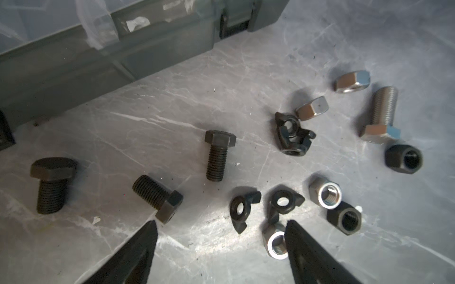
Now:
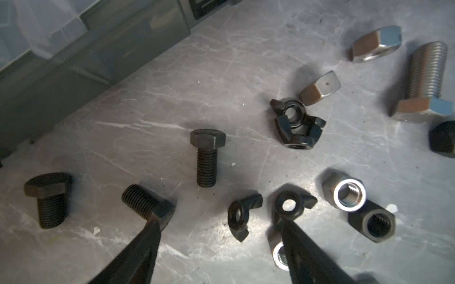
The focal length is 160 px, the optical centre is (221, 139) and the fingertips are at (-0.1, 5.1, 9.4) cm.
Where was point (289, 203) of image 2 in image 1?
[283, 200]
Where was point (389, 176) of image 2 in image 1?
[357, 183]
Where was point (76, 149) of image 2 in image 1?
[86, 136]
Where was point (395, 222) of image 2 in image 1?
[361, 219]
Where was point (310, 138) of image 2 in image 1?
[303, 146]
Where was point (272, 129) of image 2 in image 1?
[273, 137]
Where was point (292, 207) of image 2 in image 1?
[286, 203]
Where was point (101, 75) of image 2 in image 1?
[130, 70]
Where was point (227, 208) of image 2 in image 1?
[229, 203]
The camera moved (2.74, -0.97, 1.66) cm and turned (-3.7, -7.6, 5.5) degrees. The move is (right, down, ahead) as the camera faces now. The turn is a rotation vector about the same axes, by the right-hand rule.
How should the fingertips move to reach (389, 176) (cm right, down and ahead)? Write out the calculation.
Same point in image 1: (357, 183)
Lens distortion: small
With the camera's turn undone = (357, 183) rotated by (3.7, 7.6, -5.5) degrees = (400, 161)
Shift in y = 161 - 176 = -15 px
Pixels from centre = 161 - 139 = 22 px
Depth = (focal length × move down - pixels from centre × move ahead) / shift = (160 × (-0.97) - 22 × 1.66) / (-15) = (-155.2 - 36.52) / (-15) = -191.72 / (-15) = 12.8 cm
Right of the camera ≈ 13.5 cm
Down from the camera ≈ 2.8 cm
From the fingertips = (right, down, depth) - fingertips = (13.5, 2.8, 12.8) - (-0.1, 5.1, 9.4) = (13.6, -2.3, 3.4) cm
Between the fingers? no
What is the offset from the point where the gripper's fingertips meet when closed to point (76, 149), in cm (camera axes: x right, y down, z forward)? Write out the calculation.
Same point in image 1: (86, 136)
Lens distortion: small
With the camera's turn undone = (86, 136) rotated by (3.7, 7.6, -5.5) degrees = (119, 137)
Shift in x = 119 - 76 = 43 px
Pixels from centre = 119 - 221 = -102 px
Depth = (focal length × move right - pixels from centre × move ahead) / shift = (160 × 2.74 - (-102) × 1.66) / 43 = (438.4 - (-169.32)) / 43 = 607.72 / 43 = 14.1 cm
Right of the camera = (x - centre x) × depth / focal length = (76 - 221) × 14.1 / 160 = -12.8 cm
Down from the camera = (y - centre y) × depth / focal length = (149 - 139) × 14.1 / 160 = 0.9 cm
From the fingertips = (right, down, depth) - fingertips = (-12.8, 0.9, 14.1) - (-0.1, 5.1, 9.4) = (-12.7, -4.2, 4.7) cm
Between the fingers? no
